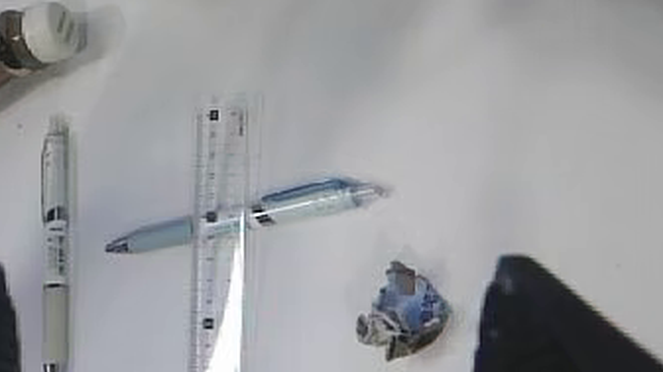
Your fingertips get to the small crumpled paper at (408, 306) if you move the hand 0.07 meters right, 0.18 meters down and 0.23 meters forward.
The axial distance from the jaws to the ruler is 0.29 meters.
